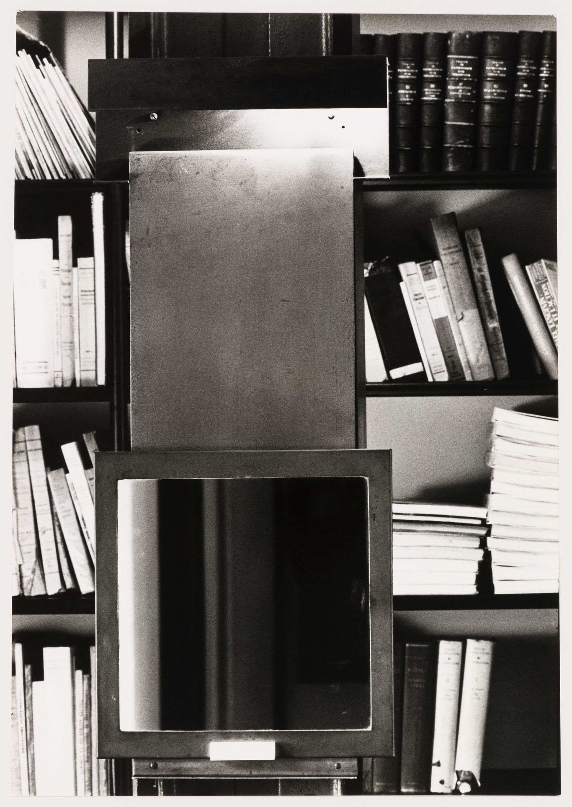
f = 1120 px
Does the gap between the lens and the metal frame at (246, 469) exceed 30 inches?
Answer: yes
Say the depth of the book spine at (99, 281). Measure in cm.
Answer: 168.4 centimeters
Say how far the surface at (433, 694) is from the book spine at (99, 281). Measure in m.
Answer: 0.814 meters
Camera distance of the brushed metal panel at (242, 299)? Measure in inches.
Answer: 60.9 inches
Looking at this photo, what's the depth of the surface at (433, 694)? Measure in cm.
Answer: 173.5 centimeters
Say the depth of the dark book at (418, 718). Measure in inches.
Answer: 67.8 inches
